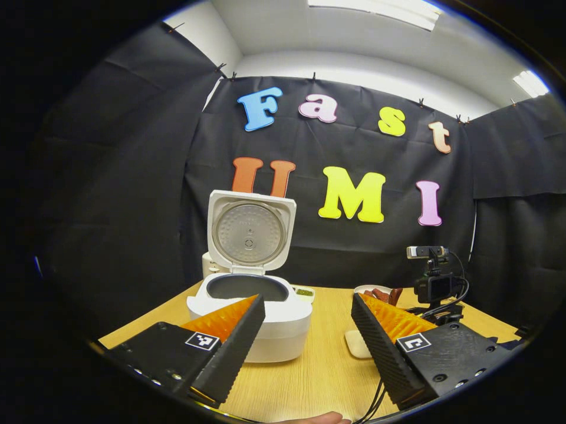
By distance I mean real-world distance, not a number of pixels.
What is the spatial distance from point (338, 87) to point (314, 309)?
4.382 ft

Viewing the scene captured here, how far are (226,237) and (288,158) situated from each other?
0.607 meters

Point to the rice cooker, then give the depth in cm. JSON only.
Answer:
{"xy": [284, 328], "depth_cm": 24.3}

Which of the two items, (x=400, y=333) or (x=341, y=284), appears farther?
(x=341, y=284)

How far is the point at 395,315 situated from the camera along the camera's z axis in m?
0.089

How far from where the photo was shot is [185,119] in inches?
30.06

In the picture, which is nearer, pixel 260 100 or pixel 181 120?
pixel 181 120

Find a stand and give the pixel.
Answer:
(435, 282)

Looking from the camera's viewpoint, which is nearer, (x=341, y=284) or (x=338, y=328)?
(x=338, y=328)

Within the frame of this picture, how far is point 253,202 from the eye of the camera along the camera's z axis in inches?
18.66

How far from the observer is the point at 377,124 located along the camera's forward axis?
2.847ft

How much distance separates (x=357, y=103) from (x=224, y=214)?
103.6 cm

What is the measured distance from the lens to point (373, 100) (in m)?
0.872

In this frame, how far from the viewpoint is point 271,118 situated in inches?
36.91

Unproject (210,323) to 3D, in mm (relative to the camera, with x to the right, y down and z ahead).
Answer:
(-50, 79, 94)

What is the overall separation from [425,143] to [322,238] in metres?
0.887

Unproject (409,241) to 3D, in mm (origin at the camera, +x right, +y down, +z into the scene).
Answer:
(632, 173, 785)

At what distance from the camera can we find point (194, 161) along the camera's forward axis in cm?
89.3

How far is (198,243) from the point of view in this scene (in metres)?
0.899
